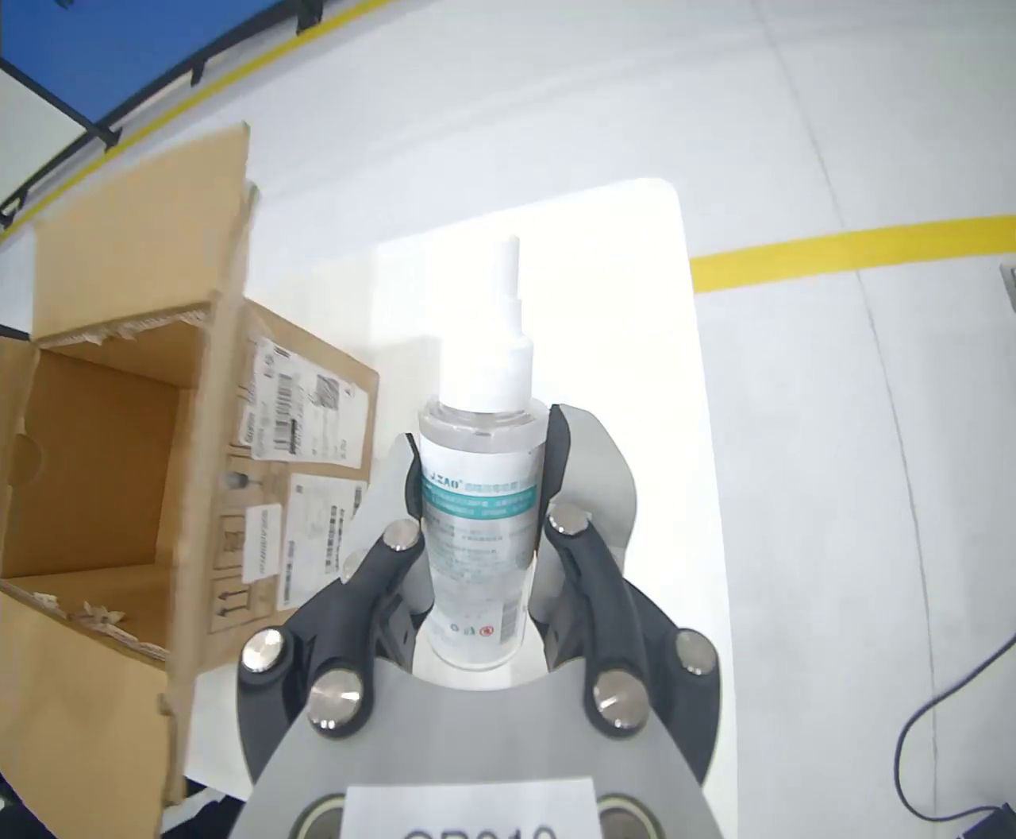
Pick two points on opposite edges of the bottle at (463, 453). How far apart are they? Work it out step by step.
Physical span ~ 3.2 cm
Endpoints: (421, 455), (543, 452)
Span in the image = sqrt((543 - 421)**2 + (455 - 452)**2) = 122 px
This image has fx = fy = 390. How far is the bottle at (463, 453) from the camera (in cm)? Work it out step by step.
Depth = focal length * physical span / span in the image = 390 * 3.2 / 122 = 10.2 cm
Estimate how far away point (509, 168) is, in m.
1.158
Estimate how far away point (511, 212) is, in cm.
37.1
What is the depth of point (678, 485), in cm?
29.3
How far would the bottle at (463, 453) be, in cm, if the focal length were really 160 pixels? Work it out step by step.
Depth = focal length * physical span / span in the image = 160 * 3.2 / 122 = 4.2 cm
